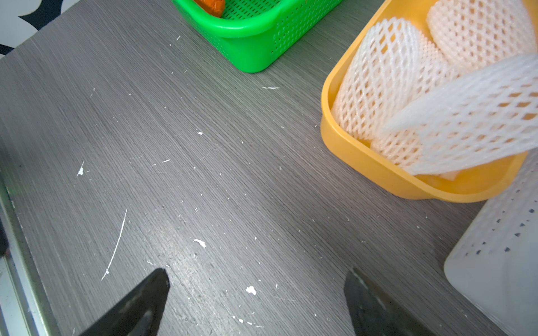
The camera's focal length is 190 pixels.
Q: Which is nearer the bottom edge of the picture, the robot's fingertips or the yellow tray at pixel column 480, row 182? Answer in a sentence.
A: The robot's fingertips are nearer the bottom of the picture than the yellow tray at pixel column 480, row 182.
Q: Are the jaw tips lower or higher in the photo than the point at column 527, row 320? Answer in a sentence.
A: In the photo, the jaw tips appear higher than the point at column 527, row 320.
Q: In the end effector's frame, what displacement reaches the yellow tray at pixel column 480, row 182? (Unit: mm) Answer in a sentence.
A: From the current fingertip position, the yellow tray at pixel column 480, row 182 is reached by moving 183 millimetres right, 9 millimetres up and 74 millimetres forward.
